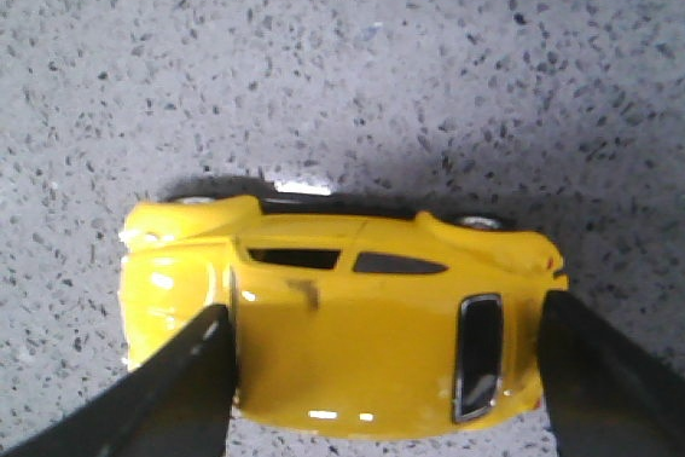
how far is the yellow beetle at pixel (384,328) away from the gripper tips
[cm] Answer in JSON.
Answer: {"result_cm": 1.1}
